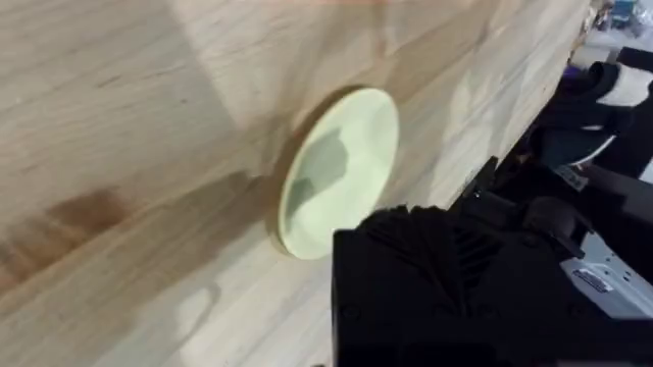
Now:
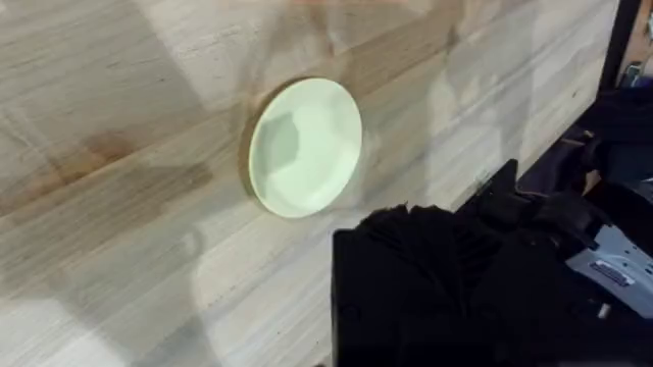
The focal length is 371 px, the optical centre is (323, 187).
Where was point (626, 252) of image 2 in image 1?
[607, 260]
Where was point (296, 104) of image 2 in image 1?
[341, 122]
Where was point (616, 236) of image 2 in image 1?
[598, 243]
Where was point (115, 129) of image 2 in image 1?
[107, 184]
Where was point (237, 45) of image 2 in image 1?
[286, 44]
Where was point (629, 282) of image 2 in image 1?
[607, 289]
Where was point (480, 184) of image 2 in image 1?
[466, 184]
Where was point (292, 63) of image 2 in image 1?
[342, 68]
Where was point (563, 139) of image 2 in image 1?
hidden
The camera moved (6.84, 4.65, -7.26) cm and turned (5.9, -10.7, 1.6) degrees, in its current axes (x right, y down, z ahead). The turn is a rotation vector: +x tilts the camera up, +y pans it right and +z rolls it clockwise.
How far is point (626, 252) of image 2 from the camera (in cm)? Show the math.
Same point in image 1: (607, 260)
Lens distortion: small
Corrected for the turn = (607, 260) rotated by (-5.9, 10.7, -1.6) degrees = (751, 308)
Shift in x = 751 - 626 = 125 px
Pixels from centre = 751 - 323 = 428 px
Depth = (focal length * move right - pixels from centre * move ahead) / shift = (371 * 6.84 - 428 * (-7.26)) / 125 = (2537.64 - (-3107.28)) / 125 = 5644.92 / 125 = 45.2 cm
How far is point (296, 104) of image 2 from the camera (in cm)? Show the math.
Same point in image 1: (341, 122)
Lens distortion: small
Corrected for the turn = (341, 122) rotated by (-5.9, 10.7, -1.6) degrees = (410, 158)
Shift in x = 410 - 296 = 114 px
Pixels from centre = 410 - 323 = 87 px
Depth = (focal length * move right - pixels from centre * move ahead) / shift = (371 * 6.84 - 87 * (-7.26)) / 114 = (2537.64 - (-631.62)) / 114 = 3169.26 / 114 = 27.8 cm
